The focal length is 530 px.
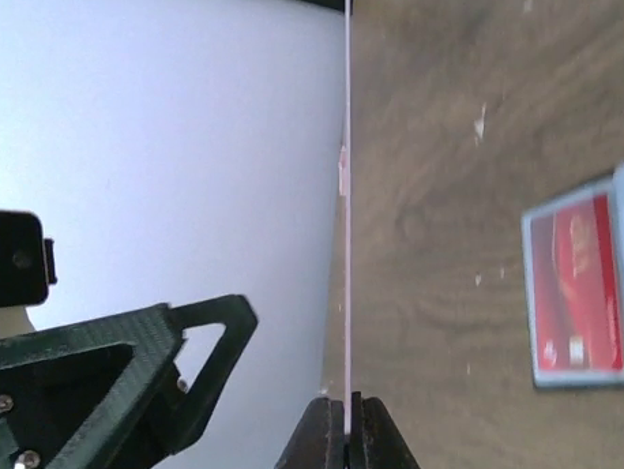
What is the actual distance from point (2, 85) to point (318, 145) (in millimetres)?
428

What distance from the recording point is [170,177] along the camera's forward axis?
0.743 metres

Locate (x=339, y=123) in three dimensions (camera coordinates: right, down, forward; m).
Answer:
(0.044, -0.171, 0.818)

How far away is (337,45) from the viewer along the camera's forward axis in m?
0.836

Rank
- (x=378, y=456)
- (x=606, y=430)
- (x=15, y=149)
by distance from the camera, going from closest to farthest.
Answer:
(x=378, y=456) < (x=606, y=430) < (x=15, y=149)

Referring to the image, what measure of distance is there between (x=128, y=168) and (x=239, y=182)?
0.149 meters

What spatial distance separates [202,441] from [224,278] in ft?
0.706

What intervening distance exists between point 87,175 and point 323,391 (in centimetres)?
41.9

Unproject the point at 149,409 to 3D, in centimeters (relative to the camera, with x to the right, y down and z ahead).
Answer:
(-7.2, 7.7, 23.7)

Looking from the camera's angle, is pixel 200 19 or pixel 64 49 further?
pixel 200 19

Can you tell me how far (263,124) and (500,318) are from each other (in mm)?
536

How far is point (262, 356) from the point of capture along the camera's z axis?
73.8 centimetres

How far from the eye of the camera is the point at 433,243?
43.6 cm

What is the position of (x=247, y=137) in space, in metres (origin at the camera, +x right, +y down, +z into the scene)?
(-0.093, -0.141, 0.778)

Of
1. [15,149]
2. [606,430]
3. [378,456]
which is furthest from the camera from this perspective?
[15,149]

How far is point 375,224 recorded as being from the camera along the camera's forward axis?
57.2cm

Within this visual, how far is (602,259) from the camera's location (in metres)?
0.247

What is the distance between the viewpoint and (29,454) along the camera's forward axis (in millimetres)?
174

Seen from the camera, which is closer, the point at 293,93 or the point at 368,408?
the point at 368,408

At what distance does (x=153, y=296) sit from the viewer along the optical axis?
714 mm

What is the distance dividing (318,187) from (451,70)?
1.210 feet

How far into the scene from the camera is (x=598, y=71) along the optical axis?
27.9cm

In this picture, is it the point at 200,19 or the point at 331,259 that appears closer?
the point at 331,259
